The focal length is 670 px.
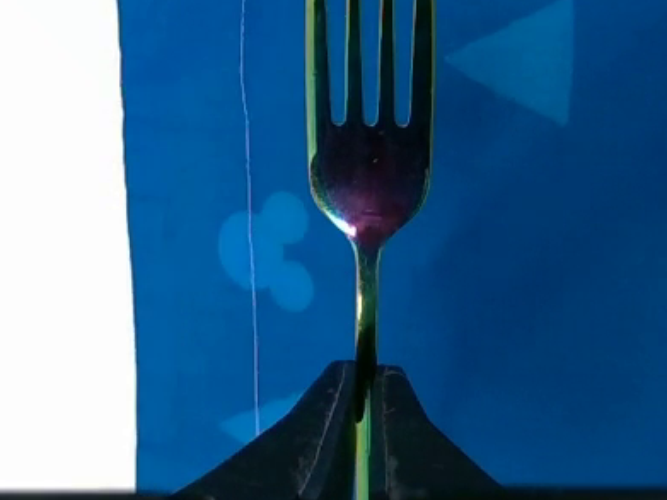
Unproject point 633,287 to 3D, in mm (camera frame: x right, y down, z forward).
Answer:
(82, 10, 175)

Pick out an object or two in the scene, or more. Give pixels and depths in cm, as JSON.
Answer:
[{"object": "iridescent fork", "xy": [371, 173], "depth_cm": 13.0}, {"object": "blue Mickey-print placemat", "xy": [587, 224], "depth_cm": 17.6}]

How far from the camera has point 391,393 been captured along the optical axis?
0.118 metres

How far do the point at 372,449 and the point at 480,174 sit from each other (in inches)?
4.19

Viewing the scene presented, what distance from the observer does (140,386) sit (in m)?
0.227

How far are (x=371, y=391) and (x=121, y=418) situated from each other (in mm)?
140

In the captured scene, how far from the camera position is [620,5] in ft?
0.545

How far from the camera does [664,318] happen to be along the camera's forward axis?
0.570 ft

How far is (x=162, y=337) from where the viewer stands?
0.725ft

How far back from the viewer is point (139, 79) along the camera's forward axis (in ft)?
0.684

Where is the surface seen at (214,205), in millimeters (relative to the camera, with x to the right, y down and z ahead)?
(-36, -13, 208)

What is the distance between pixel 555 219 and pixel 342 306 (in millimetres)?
67

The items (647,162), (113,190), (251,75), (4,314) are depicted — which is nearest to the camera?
(647,162)

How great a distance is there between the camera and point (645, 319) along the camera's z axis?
0.175 metres

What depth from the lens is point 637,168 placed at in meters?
0.170

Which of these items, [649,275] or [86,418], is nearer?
[649,275]

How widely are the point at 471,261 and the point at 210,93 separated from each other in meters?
0.090

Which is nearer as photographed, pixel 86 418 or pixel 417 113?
pixel 417 113
